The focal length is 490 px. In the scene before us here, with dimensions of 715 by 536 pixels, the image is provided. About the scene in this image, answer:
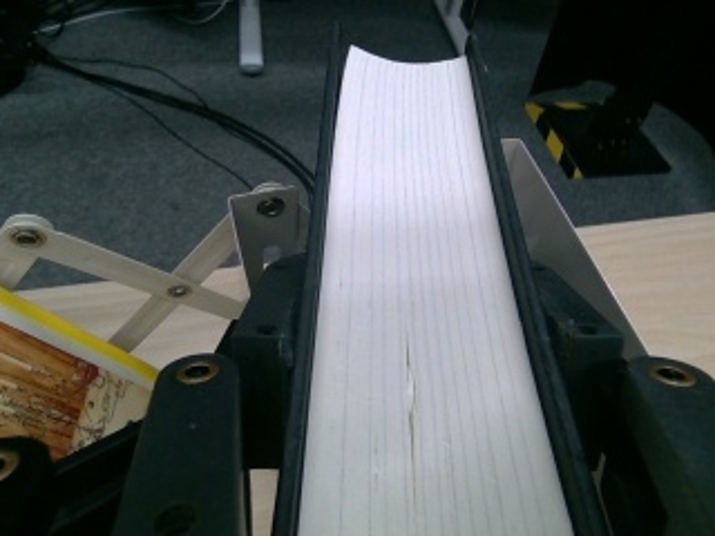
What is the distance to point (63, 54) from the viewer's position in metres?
1.44

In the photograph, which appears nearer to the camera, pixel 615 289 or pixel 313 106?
pixel 615 289

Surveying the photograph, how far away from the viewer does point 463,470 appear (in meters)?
0.07

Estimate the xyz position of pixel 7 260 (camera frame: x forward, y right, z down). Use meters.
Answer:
(0.159, -0.115, -0.003)

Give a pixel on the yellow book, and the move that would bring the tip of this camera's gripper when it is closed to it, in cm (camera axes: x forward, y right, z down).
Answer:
(1, 356), offset (4.6, -12.8, 2.2)

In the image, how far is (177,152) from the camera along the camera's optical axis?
1.26 metres

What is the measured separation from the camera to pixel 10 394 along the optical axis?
0.524ft

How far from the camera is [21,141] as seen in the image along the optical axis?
121.6 cm

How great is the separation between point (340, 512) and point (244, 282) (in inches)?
10.54

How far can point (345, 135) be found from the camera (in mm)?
118

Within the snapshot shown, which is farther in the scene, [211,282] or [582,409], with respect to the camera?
[211,282]

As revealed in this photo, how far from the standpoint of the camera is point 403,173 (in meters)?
0.11

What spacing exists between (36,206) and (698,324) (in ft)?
4.11

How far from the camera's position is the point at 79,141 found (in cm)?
123.9

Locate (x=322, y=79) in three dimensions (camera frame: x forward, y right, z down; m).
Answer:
(1.519, -0.109, -0.592)

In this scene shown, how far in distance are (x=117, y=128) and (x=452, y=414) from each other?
1.43 m

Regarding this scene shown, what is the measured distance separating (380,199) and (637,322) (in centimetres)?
31.4

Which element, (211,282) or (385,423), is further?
(211,282)
